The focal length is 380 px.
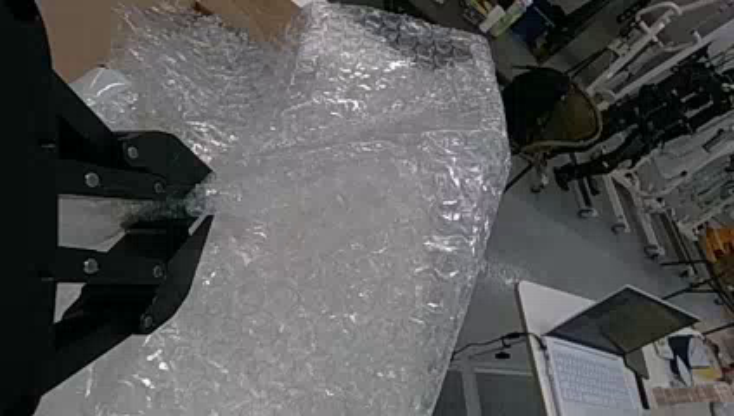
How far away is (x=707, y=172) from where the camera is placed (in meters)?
3.998

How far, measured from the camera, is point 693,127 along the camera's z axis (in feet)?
8.432

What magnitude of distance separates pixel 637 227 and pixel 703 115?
1620 millimetres

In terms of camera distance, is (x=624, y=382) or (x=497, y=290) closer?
(x=624, y=382)

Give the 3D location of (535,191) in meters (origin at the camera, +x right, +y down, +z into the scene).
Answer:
(1.223, -0.111, 2.816)

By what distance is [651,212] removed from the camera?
4057 mm

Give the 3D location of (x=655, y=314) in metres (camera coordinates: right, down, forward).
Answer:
(0.664, 0.255, 0.877)

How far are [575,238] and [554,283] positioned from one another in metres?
0.623

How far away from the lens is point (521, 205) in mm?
2623

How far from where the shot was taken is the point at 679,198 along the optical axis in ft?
14.360

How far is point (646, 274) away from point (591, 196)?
899 millimetres

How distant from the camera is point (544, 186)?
279.5 cm

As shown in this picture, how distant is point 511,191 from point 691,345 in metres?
1.446

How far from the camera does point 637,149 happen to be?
9.000 ft

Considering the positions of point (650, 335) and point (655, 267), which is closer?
point (650, 335)

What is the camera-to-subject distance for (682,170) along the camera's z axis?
3995 mm

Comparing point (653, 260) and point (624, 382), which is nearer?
point (624, 382)

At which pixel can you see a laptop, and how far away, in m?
(598, 378), 0.967 m
